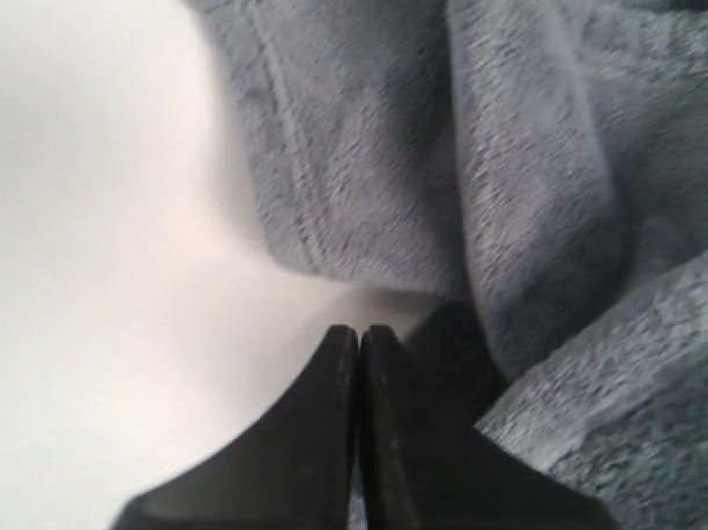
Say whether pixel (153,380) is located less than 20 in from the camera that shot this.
Yes
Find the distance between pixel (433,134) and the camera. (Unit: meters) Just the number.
0.182
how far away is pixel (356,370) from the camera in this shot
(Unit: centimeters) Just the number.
9.9
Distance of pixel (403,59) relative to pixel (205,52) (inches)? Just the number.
2.8
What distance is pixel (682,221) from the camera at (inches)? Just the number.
6.6
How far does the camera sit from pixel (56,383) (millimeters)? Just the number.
227
